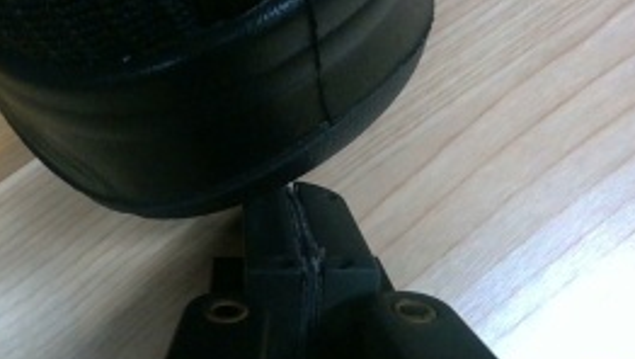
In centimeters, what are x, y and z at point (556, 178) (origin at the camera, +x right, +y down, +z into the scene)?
(5.0, 0.0, 12.1)

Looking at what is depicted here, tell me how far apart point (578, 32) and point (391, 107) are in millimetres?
46

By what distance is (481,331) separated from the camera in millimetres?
111

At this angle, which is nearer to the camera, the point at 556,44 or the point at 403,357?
the point at 403,357

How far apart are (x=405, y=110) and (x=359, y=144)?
1.3 cm

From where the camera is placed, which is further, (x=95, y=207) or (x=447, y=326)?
(x=95, y=207)

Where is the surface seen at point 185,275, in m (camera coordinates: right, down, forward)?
(-0.029, 0.021, 0.111)

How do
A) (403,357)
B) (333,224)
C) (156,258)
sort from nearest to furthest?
(403,357)
(333,224)
(156,258)

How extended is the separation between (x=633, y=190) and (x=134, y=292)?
0.108m

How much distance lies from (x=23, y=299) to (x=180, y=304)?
0.036 m

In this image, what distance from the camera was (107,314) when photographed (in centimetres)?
10.7

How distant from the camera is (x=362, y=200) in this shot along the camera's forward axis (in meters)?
0.118

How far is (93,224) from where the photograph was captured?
11.3 cm

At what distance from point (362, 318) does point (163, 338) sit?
0.051 m

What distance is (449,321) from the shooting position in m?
0.073

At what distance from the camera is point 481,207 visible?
0.118 metres

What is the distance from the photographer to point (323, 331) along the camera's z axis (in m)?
0.079

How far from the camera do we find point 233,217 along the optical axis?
115 millimetres

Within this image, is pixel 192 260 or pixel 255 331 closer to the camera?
pixel 255 331

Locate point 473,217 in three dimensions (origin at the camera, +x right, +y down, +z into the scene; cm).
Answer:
(3.3, 0.8, 11.8)

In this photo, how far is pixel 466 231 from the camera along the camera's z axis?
117mm

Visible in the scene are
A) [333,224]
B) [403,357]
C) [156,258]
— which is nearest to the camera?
[403,357]

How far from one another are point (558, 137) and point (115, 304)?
0.339ft
